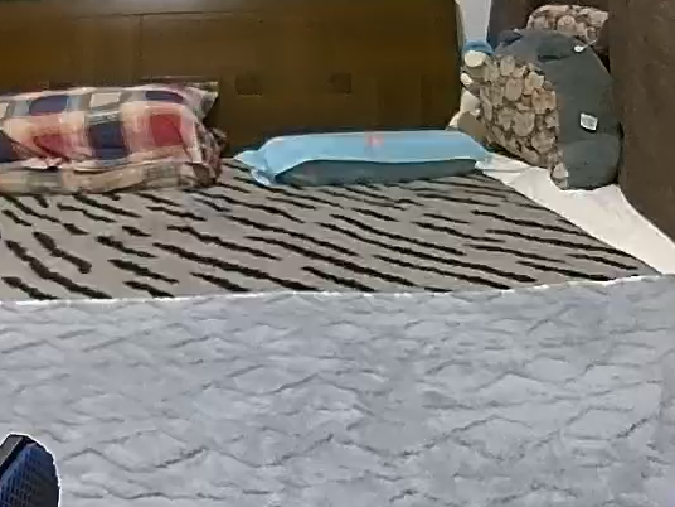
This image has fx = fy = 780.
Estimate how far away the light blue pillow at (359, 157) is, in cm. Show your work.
Physical size ≈ 59.1 cm
Opposite edges: (241, 163), (486, 152)
Size in the image = √((486 − 241)² + (163 − 152)²) = 245 px
Depth = focal length × physical size / size in the image = 780 × 59.1 / 245 = 188.2 cm
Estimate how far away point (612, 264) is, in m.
1.168
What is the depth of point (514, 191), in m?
1.729
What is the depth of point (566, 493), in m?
0.533
